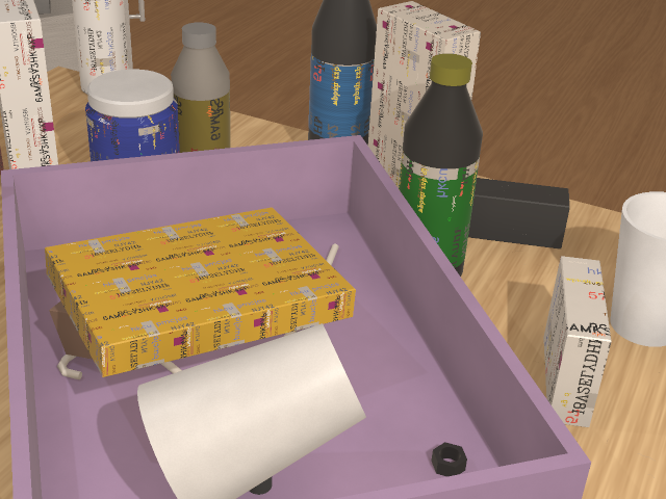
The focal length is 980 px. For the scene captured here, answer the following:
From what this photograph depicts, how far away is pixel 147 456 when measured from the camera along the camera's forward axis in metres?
0.615

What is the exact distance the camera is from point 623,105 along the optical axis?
277.4 cm

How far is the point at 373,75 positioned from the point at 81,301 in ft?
1.298

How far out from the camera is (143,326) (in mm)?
597

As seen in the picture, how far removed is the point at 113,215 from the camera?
31.84 inches

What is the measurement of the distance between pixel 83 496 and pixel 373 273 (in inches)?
12.14

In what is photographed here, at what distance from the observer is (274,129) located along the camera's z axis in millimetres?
1017

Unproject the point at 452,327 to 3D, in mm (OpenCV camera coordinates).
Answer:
(82, 54, 674)

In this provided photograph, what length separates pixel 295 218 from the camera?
0.864m

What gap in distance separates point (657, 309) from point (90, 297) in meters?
0.403

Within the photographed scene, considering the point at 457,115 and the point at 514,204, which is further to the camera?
the point at 514,204

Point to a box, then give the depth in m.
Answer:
(194,288), 0.639 m

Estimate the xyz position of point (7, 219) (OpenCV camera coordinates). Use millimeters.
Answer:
(-237, -22, 707)

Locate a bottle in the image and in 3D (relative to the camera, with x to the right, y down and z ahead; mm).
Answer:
(443, 156), at (82, -69, 726)

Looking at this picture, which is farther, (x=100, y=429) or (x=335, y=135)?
(x=335, y=135)

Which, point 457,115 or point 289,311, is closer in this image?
point 289,311

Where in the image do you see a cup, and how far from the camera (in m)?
(661, 264), 0.691 m

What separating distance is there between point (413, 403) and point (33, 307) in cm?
29.8

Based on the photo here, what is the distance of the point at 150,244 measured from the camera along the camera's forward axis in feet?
2.243

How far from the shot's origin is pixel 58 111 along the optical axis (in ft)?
3.377
